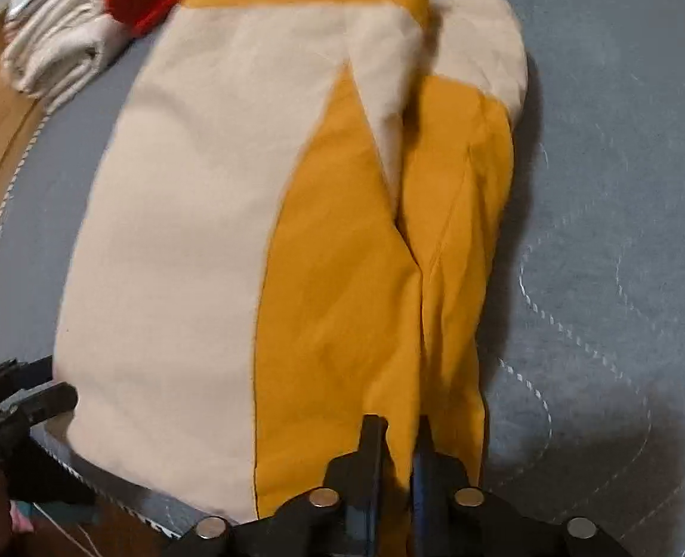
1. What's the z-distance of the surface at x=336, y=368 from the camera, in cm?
Depth: 11.8 cm.
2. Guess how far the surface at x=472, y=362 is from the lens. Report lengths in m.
It's roughly 0.121 m from the lens.
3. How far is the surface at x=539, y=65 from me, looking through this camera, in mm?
Its depth is about 183 mm.
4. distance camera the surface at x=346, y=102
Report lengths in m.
The depth is 0.152 m.
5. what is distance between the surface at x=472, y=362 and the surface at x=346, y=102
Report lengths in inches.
I'd say 4.8 in.
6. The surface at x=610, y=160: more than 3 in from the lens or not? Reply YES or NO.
YES
